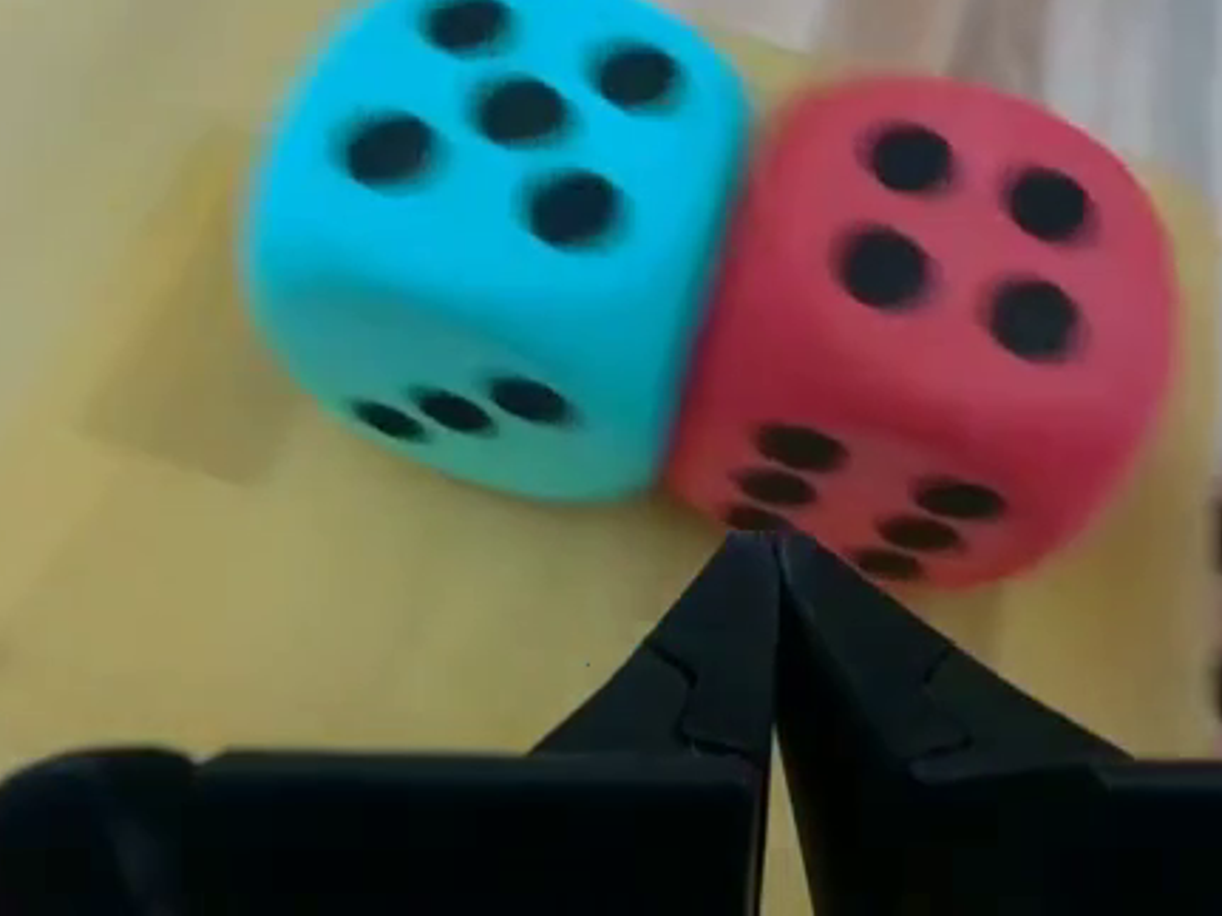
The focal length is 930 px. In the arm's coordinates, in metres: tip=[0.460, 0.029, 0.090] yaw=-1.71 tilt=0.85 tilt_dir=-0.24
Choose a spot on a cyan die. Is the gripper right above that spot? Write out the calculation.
Cyan die: at (497, 233)
Spot straight below the gripper: (678, 711)
Offset right in the picture: about -0.039 m
Offset up in the picture: about 0.059 m
Picture right, in the arm's axes = (cos(yaw), sin(yaw)) = (cos(-1.71), sin(-1.71)) = (-0.139, -0.990)
Picture up, in the arm's axes = (-sin(yaw), cos(yaw)) = (0.990, -0.139)
Move = offset right * picture right + offset up * picture up = -0.039 * (-0.139, -0.990) + 0.059 * (0.990, -0.139) = (0.064, 0.030) m
Goal = tip + move = (0.460, 0.029) + (0.064, 0.030) = (0.524, 0.059) m
Distance to move = sqrt(0.064^2 + 0.030^2) = 0.071 m
Lined up (within 0.02 m)? 0.071 >= 0.02, so no
